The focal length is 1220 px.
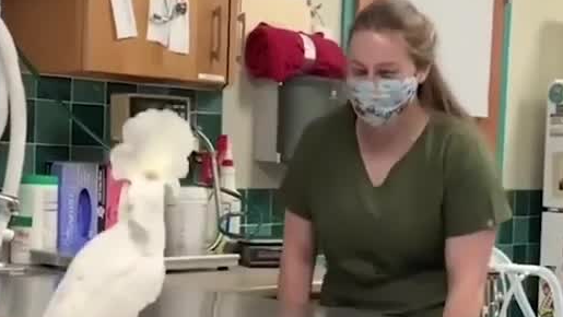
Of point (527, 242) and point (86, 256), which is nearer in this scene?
point (86, 256)

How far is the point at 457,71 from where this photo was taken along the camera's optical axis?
438cm

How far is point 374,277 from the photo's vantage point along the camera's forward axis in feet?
7.82

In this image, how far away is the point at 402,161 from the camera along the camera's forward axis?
2.36 metres

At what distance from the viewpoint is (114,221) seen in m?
3.07

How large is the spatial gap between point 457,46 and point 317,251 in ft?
6.58

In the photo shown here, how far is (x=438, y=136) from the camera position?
236cm

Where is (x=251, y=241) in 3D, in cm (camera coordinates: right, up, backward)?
(-8, -23, -332)

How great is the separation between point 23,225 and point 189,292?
615 millimetres

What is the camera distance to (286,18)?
364 centimetres

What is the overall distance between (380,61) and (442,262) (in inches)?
16.3

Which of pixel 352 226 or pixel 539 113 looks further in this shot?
pixel 539 113

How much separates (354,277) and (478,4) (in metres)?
2.28

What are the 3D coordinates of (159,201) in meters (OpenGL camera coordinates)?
(-0.17, -0.06, -1.74)

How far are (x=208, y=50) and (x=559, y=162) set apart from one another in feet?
6.53

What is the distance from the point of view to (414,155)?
92.4 inches

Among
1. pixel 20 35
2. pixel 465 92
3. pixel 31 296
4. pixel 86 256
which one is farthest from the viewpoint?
pixel 465 92

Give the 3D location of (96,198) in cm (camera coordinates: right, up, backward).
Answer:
(-46, -10, -306)

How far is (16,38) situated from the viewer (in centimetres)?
294

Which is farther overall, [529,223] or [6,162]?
[529,223]

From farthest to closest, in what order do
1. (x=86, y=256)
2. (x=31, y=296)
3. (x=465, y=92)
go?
(x=465, y=92) → (x=31, y=296) → (x=86, y=256)

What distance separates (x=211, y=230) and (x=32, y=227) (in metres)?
0.56

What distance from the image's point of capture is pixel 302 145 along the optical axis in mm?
2488
